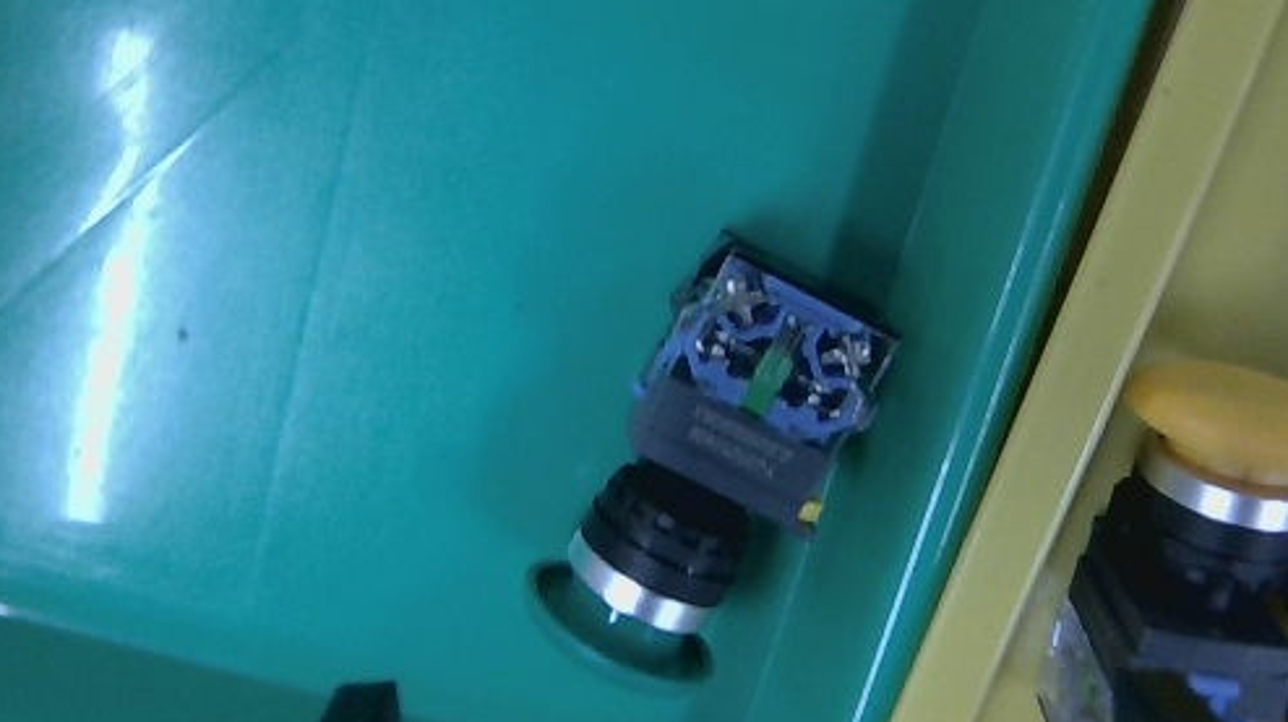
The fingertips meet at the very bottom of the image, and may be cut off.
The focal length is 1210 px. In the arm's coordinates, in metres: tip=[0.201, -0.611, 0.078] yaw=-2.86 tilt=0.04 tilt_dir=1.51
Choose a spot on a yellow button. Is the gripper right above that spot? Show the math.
Yellow button: at (1242, 426)
Spot straight below the gripper: (732, 558)
Gap right in the image ≈ 0.083 m
Gap up in the image ≈ 0.025 m
Image right, in the arm's axes = (cos(yaw), sin(yaw)) = (cos(-2.86), sin(-2.86)) = (-0.961, -0.278)
Image up, in the arm's axes = (-sin(yaw), cos(yaw)) = (0.278, -0.961)
Move = gap right × image right + gap up × image up = 0.083 × (-0.961, -0.278) + 0.025 × (0.278, -0.961) = (-0.073, -0.047) m
Goal = tip + move = (0.201, -0.611) + (-0.073, -0.047) = (0.128, -0.658) m
Distance to move = √((-0.073)² + (-0.047)²) = 0.087 m
Lined up (within 0.02 m)? 0.087 ≥ 0.02, so no
